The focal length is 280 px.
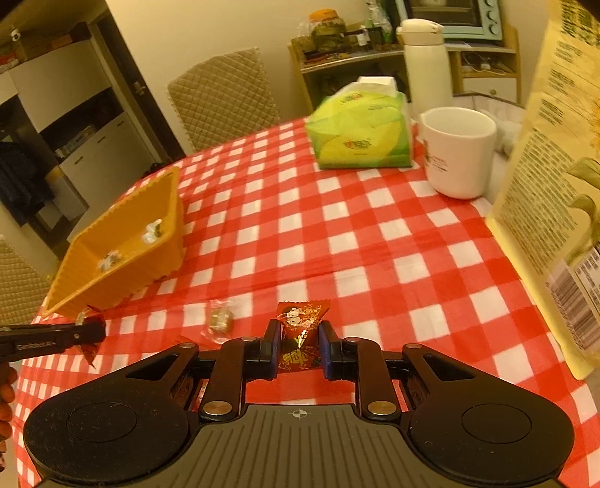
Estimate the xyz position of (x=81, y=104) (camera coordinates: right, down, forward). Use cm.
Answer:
(-209.4, -149.7, 176.8)

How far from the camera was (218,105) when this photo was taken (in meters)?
1.018

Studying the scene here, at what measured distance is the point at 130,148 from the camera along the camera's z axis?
96.78 inches

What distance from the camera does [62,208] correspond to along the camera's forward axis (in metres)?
1.804

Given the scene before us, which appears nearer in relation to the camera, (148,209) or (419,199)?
(419,199)

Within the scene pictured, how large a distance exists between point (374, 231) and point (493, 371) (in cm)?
17.7

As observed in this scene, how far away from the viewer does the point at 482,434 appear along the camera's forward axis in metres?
0.041

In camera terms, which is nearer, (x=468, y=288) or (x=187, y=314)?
(x=468, y=288)

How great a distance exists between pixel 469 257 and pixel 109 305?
44.7 cm

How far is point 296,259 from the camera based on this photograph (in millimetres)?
286

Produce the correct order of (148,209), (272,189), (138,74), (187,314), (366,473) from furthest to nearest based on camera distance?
(138,74), (148,209), (272,189), (187,314), (366,473)

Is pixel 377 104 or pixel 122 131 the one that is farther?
pixel 122 131

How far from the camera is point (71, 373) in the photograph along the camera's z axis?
0.908ft

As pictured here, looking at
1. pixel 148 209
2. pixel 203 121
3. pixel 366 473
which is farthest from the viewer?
pixel 203 121

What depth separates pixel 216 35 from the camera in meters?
0.925

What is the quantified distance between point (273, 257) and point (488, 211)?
238mm

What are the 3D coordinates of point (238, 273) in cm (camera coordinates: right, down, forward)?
(-6.6, 1.4, 29.8)

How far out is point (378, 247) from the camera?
0.263m

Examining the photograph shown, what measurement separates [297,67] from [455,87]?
59.6 cm

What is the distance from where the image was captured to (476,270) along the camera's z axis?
0.693 ft

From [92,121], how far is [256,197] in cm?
296.4

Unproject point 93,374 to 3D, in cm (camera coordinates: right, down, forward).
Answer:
(-26.4, 14.6, 26.5)

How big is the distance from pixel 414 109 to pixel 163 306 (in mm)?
455
